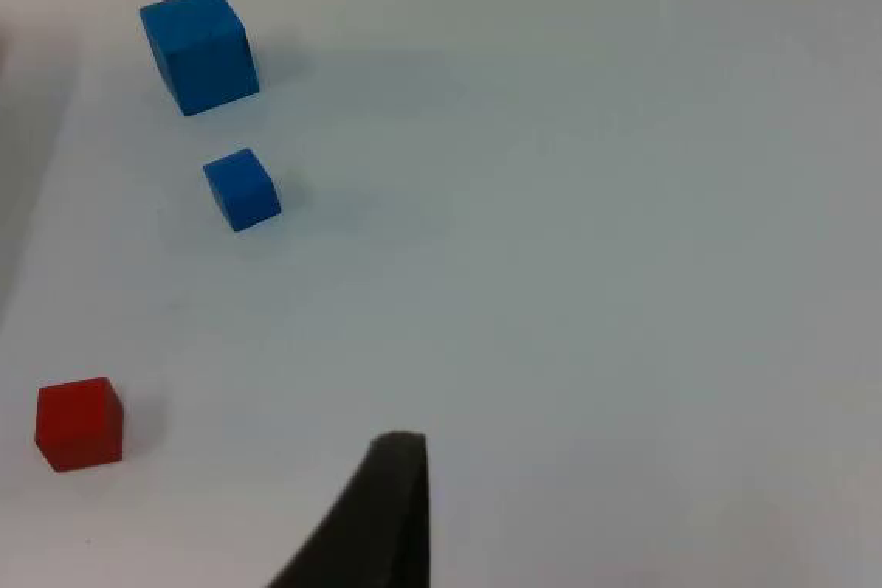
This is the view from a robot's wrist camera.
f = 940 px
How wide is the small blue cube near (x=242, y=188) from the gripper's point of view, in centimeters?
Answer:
3.2 cm.
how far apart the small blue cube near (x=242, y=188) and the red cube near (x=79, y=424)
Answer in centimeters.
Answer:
15.1 cm.
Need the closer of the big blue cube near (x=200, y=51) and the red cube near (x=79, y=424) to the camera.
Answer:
The red cube.
